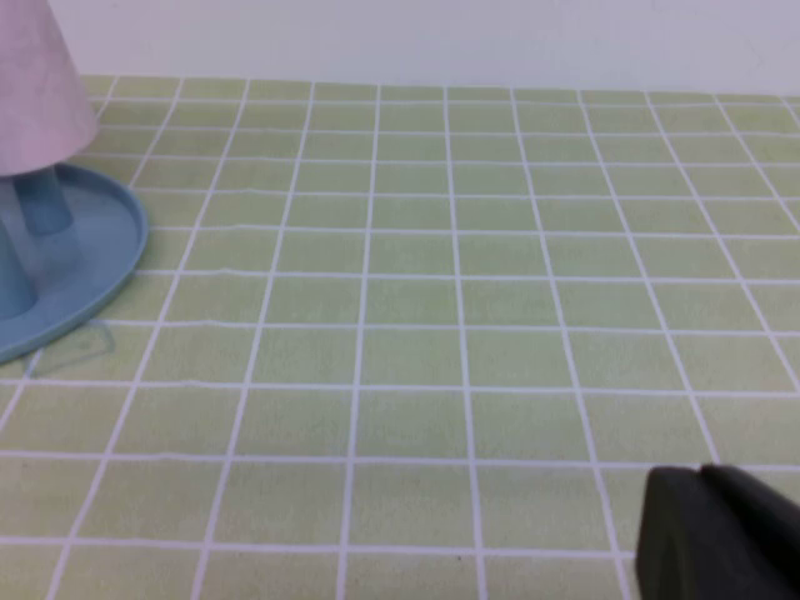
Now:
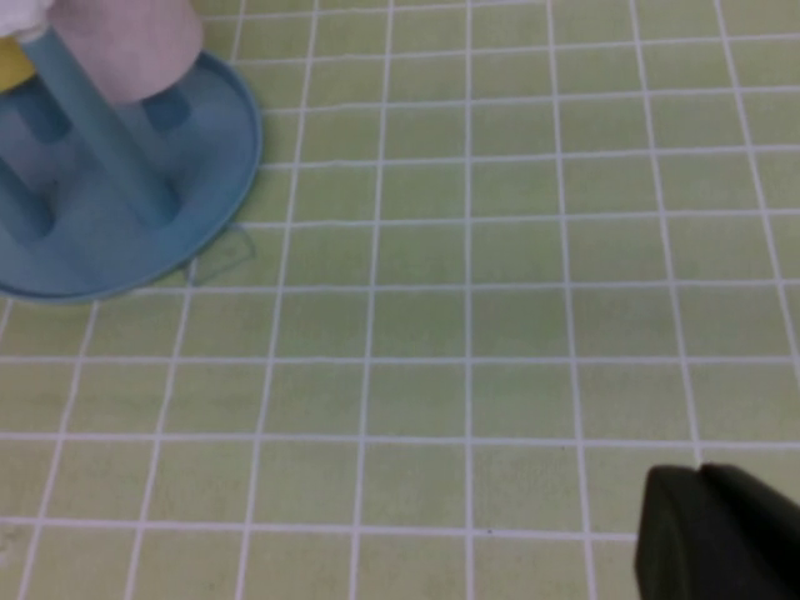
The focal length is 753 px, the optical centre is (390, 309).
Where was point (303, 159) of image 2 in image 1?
[187, 267]
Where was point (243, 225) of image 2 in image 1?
[106, 322]
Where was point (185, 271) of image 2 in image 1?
[25, 362]
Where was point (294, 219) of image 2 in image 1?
[167, 318]
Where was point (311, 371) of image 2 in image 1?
[156, 469]
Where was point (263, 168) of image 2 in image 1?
[140, 273]
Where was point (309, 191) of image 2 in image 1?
[189, 295]
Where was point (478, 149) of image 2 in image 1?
[375, 267]
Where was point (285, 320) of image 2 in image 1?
[135, 414]
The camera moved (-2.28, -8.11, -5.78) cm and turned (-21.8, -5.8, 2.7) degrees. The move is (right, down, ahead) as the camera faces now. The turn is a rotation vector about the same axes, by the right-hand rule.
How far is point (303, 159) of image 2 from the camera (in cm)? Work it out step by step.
In image 1: (187, 267)
Lens distortion: small
Without the rotation = (187, 267) rotated by (21.8, 5.8, -2.7) degrees = (243, -28)
Parallax in y = -28 - 159 = -187 px
Pixels from centre = -28 - 309 = -337 px
Depth = (focal length * move down - pixels from centre * move ahead) / parallax = (753 * (-8.11) - (-337) * (-5.78)) / (-187) = (-6106.83 - 1947.86) / (-187) = -8054.69 / (-187) = 43.1 cm
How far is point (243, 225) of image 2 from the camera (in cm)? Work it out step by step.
In image 1: (106, 322)
Lens distortion: small
Without the rotation = (106, 322) rotated by (21.8, 5.8, -2.7) degrees = (170, 40)
Parallax in y = 40 - 225 = -185 px
Pixels from centre = 40 - 309 = -269 px
Depth = (focal length * move down - pixels from centre * move ahead) / parallax = (753 * (-8.11) - (-269) * (-5.78)) / (-185) = (-6106.83 - 1554.82) / (-185) = -7661.65 / (-185) = 41.4 cm
